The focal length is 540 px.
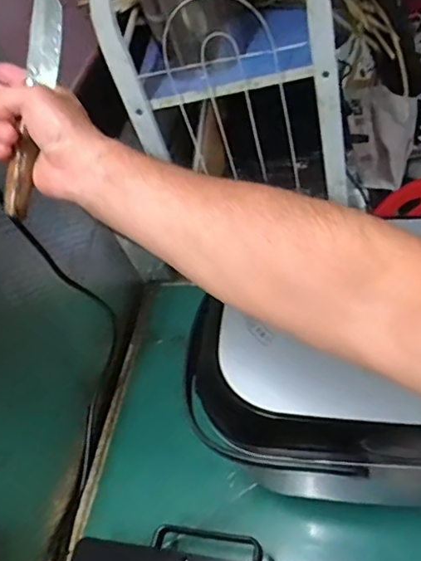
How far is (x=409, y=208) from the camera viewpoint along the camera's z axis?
149.9cm

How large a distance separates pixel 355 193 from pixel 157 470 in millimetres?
684

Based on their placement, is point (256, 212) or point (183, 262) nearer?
point (256, 212)

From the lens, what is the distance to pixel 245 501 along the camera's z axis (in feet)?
2.32

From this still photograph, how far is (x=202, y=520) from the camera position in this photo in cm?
71.5

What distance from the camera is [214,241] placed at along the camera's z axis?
0.36 m

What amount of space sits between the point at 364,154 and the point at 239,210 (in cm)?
132.2

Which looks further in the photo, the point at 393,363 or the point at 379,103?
the point at 379,103

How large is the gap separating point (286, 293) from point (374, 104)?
1.30m

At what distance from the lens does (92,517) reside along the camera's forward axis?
0.77m

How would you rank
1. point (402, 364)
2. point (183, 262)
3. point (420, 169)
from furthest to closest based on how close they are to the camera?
point (420, 169), point (183, 262), point (402, 364)

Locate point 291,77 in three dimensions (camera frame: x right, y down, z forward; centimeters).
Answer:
(11.1, -27.6, 73.5)

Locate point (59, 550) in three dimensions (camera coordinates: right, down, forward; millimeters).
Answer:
(-207, 371, 733)

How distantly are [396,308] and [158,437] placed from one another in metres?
0.62

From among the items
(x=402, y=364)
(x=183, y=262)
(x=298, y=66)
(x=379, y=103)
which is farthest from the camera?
(x=379, y=103)

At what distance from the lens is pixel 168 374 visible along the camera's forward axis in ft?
2.91

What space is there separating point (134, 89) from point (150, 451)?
535 millimetres

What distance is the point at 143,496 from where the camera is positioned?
2.553 feet

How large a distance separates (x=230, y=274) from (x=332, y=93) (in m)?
0.49

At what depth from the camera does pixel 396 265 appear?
0.29m

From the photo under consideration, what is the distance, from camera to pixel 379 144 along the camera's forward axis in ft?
5.10

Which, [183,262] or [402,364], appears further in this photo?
[183,262]

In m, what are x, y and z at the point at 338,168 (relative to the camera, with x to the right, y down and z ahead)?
(0.204, -0.177, 0.851)
